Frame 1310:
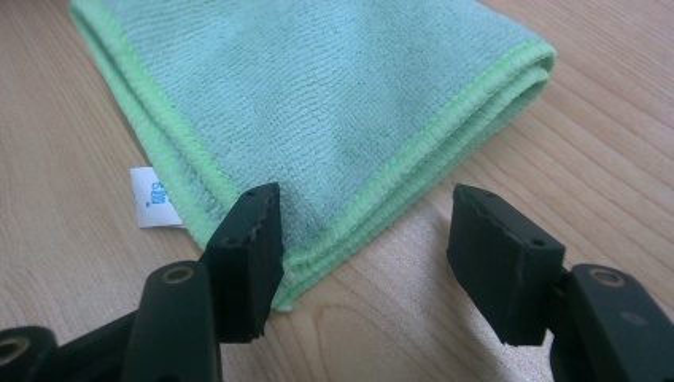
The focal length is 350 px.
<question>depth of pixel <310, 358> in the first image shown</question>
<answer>100 mm</answer>
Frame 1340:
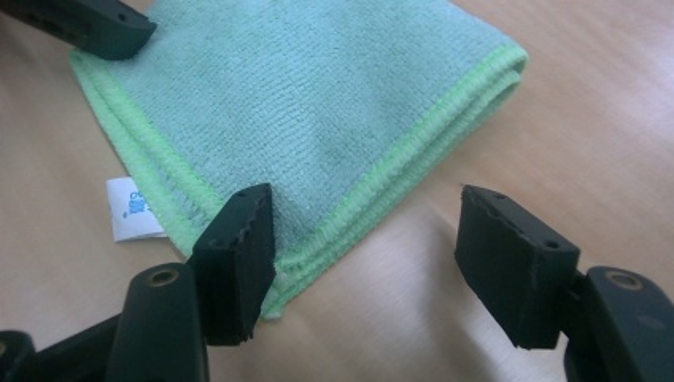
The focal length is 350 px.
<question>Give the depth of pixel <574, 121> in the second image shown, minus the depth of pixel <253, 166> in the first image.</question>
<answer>28 mm</answer>
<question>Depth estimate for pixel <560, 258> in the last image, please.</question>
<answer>63 mm</answer>
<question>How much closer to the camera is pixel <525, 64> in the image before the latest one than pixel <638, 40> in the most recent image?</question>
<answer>41 mm</answer>
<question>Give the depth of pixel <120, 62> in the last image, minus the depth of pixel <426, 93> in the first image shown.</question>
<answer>26 mm</answer>
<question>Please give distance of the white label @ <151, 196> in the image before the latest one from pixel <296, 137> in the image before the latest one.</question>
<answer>61 mm</answer>
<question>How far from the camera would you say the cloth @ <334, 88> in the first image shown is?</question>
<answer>106 mm</answer>
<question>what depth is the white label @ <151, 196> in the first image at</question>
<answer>123 mm</answer>
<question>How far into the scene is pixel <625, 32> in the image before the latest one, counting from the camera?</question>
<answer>142 mm</answer>
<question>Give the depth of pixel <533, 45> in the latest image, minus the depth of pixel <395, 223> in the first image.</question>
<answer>30 mm</answer>
